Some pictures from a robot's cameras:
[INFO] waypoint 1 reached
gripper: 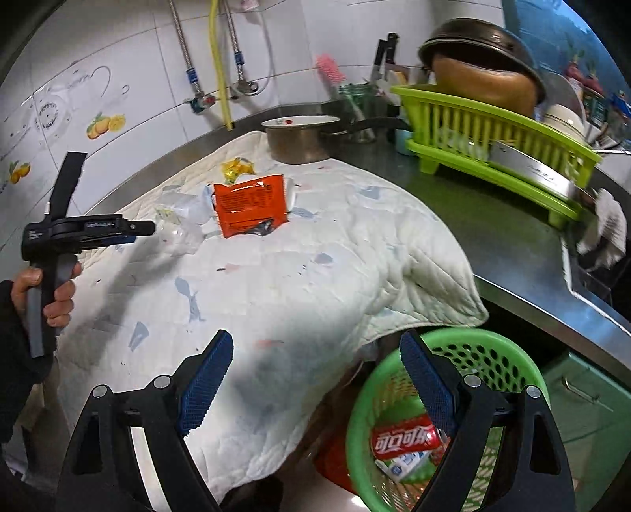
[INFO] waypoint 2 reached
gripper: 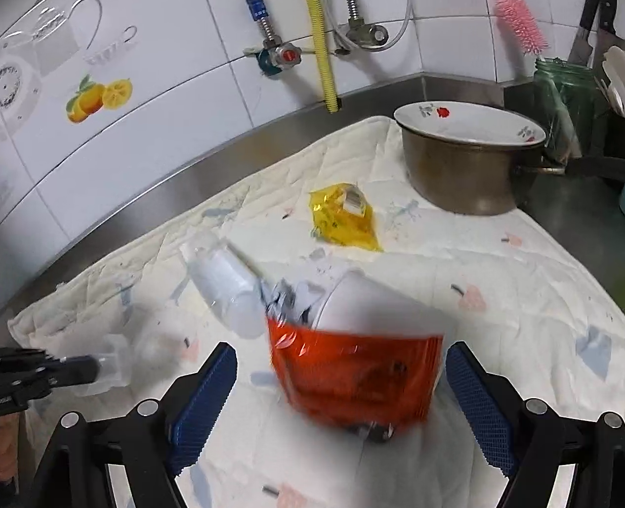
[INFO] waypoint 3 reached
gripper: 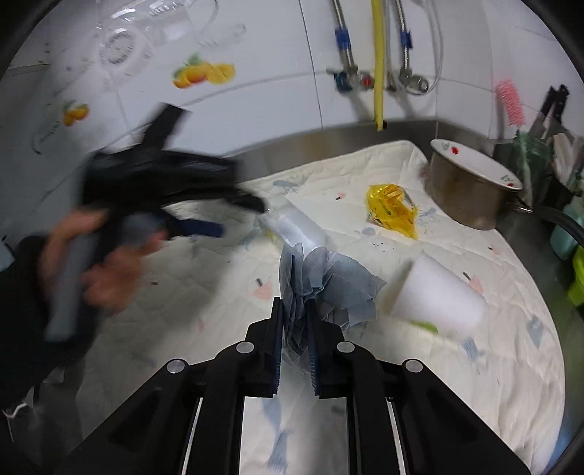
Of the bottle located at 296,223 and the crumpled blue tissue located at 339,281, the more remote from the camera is the bottle.
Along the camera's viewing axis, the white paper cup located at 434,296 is 16.1 cm out.
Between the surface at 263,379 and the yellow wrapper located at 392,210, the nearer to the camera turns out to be the surface at 263,379.
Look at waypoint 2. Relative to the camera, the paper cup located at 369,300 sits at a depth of 18.8 cm.
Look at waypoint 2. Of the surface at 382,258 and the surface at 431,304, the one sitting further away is the surface at 382,258.
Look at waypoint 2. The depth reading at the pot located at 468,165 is 26.5 cm.
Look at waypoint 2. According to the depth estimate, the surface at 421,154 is 30.6 cm from the camera.
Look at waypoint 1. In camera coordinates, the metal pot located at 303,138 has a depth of 46.3 cm.
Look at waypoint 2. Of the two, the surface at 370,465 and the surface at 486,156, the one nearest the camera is the surface at 370,465.
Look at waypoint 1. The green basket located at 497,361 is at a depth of 25.4 cm.
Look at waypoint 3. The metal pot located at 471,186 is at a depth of 23.9 cm.
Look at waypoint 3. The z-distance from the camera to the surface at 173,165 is 13.5 cm.
